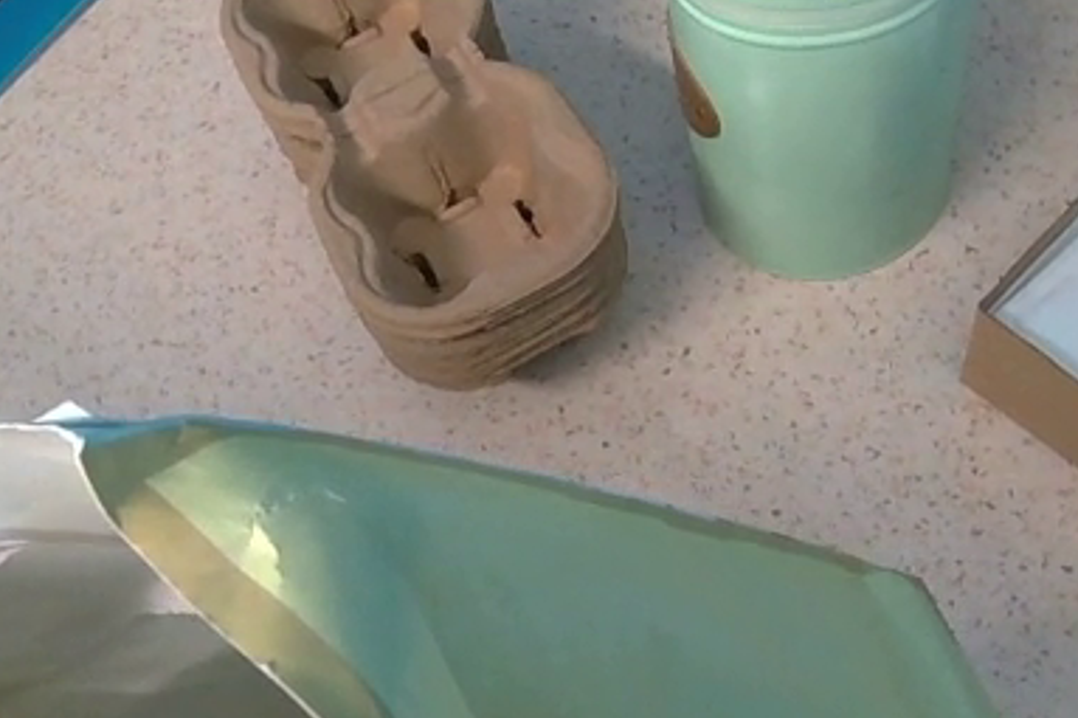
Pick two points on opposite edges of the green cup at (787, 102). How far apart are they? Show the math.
Actual size ≈ 9.5 cm
Endpoints: (688, 118), (963, 76)
Size in pixels = √((963 − 688)² + (118 − 76)²) = 278 px
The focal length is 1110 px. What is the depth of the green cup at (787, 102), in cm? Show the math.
Depth = focal length × actual size ÷ size in pixels = 1110 × 9.5 ÷ 278 = 37.9 cm
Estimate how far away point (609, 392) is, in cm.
46.0
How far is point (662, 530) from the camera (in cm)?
12.9
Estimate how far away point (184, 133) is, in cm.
58.3
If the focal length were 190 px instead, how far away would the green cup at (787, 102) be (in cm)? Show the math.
Depth = focal length × actual size ÷ size in pixels = 190 × 9.5 ÷ 278 = 6.5 cm
